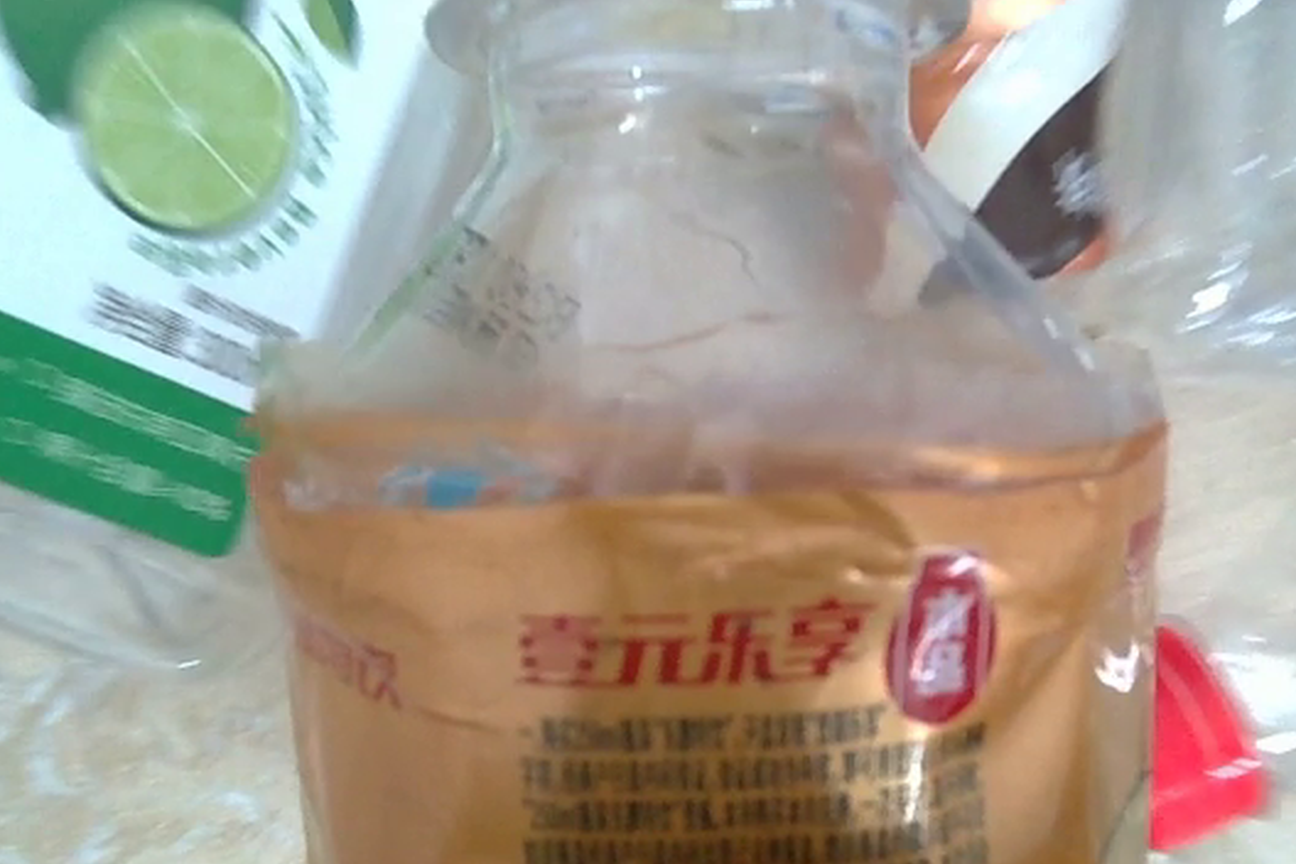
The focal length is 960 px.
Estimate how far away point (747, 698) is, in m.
0.047
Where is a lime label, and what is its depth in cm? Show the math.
Pixel: (52, 416)
Edge pixels: (59, 501), (114, 359)
Span in the image = √((114 - 59)² + (501 - 359)²) = 152 px
True span ≈ 1.7 cm
Depth = focal length · true span / span in the image = 960 · 1.7 / 152 = 10.7 cm
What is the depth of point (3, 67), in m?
0.100
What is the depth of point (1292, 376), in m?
0.163
